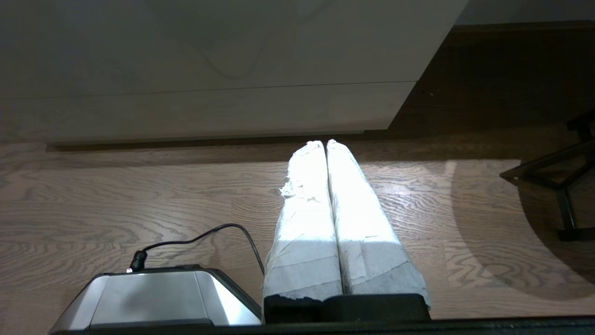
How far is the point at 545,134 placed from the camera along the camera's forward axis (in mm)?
916

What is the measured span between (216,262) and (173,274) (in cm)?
25.9

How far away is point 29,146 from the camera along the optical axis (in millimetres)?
973

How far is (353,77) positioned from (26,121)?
788 millimetres

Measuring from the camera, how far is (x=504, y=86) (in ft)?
3.139

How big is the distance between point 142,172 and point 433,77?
38.52 inches

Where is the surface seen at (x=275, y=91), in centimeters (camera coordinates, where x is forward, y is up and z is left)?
(61.9, 16.1, 4.9)

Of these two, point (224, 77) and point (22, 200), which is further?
point (22, 200)

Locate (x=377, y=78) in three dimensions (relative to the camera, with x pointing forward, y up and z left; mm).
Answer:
(575, 174, -151)

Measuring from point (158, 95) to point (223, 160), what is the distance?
34.3 centimetres

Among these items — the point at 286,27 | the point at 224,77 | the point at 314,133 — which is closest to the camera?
the point at 286,27

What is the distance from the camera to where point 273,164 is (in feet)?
3.018

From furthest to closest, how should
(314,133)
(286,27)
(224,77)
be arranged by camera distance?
(314,133), (224,77), (286,27)

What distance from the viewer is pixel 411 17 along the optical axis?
419 mm

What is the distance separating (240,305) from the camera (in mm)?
591

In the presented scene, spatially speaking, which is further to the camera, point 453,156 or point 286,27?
point 453,156

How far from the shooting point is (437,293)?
81.1 centimetres

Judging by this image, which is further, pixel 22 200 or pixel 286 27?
pixel 22 200

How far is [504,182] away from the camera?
2.896ft

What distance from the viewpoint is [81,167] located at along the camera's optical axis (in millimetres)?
944

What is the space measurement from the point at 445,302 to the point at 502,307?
6.16 inches

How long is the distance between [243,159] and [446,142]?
2.059ft

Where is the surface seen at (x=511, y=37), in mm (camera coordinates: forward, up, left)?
(993, 442, -712)
